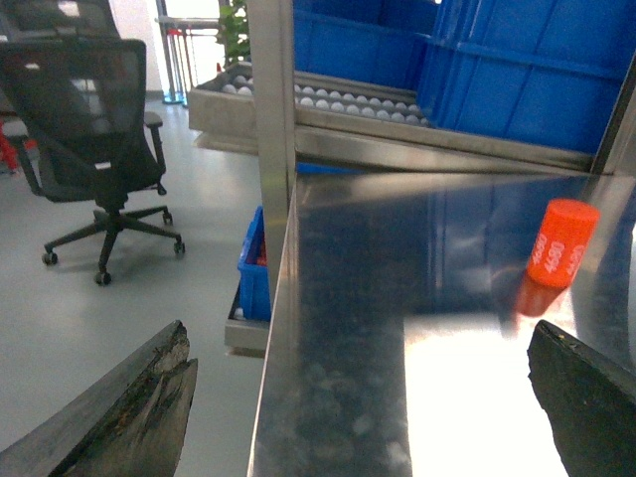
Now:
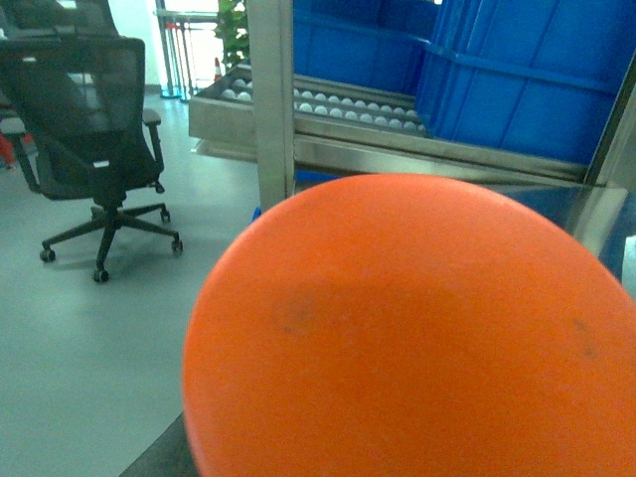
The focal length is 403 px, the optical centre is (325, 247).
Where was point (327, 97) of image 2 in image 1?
[328, 93]
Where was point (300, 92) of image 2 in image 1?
[301, 88]
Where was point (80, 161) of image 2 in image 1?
[82, 163]
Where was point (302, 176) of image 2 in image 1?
[304, 168]
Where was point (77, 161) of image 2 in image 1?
[78, 163]
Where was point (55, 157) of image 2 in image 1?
[57, 159]
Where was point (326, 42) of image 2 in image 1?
[327, 38]
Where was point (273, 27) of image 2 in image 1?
[273, 14]
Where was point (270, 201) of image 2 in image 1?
[272, 195]
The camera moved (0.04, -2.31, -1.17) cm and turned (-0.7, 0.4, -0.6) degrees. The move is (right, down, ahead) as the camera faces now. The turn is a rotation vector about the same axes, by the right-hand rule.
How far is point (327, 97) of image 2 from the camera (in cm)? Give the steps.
Match in image 1: (328, 93)
Lens distortion: small
Without the rotation = (328, 93) rotated by (0.7, -0.4, 0.6) degrees = (327, 87)
Shift in y = 87 - 97 = -10 px
Pixels from centre = 87 - 247 = -160 px
Depth = (focal length * move down - pixels from centre * move ahead) / shift = (403 * (-2.31) - (-160) * (-1.17)) / (-10) = (-930.93 - 187.2) / (-10) = -1118.13 / (-10) = 111.8 cm
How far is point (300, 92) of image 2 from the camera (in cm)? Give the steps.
Match in image 1: (301, 88)
Lens distortion: small
Without the rotation = (301, 88) rotated by (0.7, -0.4, 0.6) degrees = (300, 82)
Shift in y = 82 - 92 = -10 px
Pixels from centre = 82 - 247 = -165 px
Depth = (focal length * move down - pixels from centre * move ahead) / shift = (403 * (-2.31) - (-165) * (-1.17)) / (-10) = (-930.93 - 193.05) / (-10) = -1123.98 / (-10) = 112.4 cm
